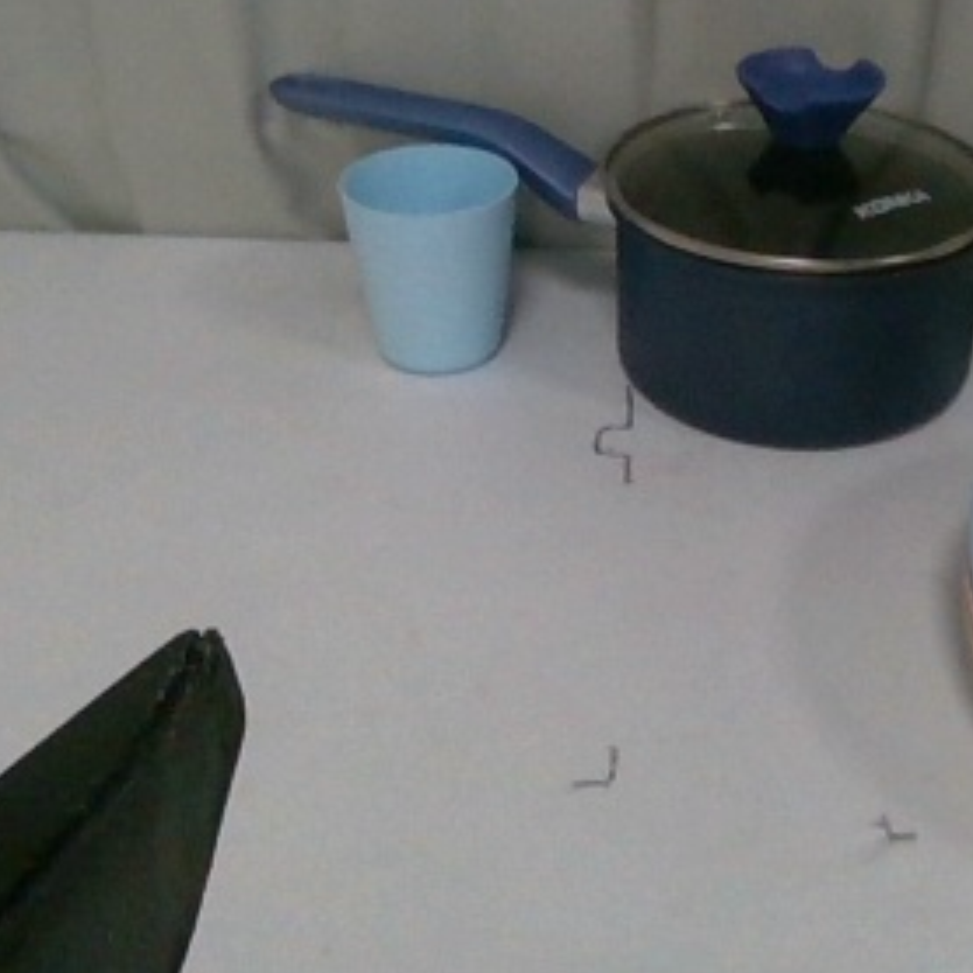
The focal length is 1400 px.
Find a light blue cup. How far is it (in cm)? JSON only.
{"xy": [460, 260], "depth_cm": 59.5}
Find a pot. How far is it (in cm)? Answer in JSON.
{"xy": [803, 358], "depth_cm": 55.1}
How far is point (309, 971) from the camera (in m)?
0.37
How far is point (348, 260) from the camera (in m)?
0.72
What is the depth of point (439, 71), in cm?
65.7
